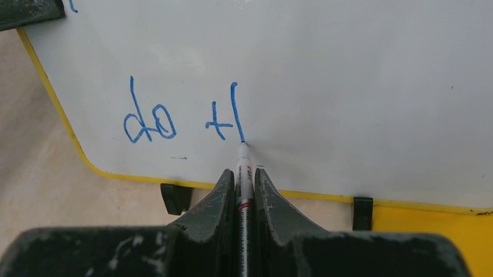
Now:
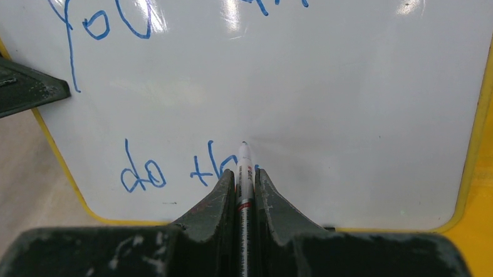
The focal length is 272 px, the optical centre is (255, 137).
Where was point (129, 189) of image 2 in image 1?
[133, 139]
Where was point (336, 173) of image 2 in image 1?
[384, 133]
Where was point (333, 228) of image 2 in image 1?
[371, 199]
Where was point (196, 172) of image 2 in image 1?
[213, 122]
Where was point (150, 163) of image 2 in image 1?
[159, 108]
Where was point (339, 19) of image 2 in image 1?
out of view
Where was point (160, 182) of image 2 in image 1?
[169, 132]
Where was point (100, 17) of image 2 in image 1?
out of view
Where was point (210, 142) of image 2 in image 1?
[234, 85]
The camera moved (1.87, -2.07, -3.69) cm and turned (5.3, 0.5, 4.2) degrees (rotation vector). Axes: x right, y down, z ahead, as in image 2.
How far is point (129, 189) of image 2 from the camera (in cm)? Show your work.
Same point in image 1: (133, 139)
Lens distortion: small
Without the rotation = (133, 139) rotated by (-5.3, -0.5, -4.2) degrees = (131, 173)
Parallax in y = 173 - 189 = -16 px
Pixels from centre = 173 - 137 = 36 px
Depth = (focal length * move down - pixels from centre * move ahead) / parallax = (272 * (-2.07) - 36 * (-3.69)) / (-16) = (-563.04 - (-132.84)) / (-16) = -430.2 / (-16) = 26.9 cm
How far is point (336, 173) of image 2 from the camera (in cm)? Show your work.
Same point in image 1: (384, 133)
Lens distortion: small
Without the rotation = (384, 133) rotated by (-5.3, -0.5, -4.2) degrees = (382, 149)
Parallax in x = 382 - 336 = 46 px
Pixels from centre = 382 - 255 = 127 px
Depth = (focal length * move right - pixels from centre * move ahead) / parallax = (272 * 1.87 - 127 * (-3.69)) / 46 = (508.64 - (-468.63)) / 46 = 977.27 / 46 = 21.2 cm
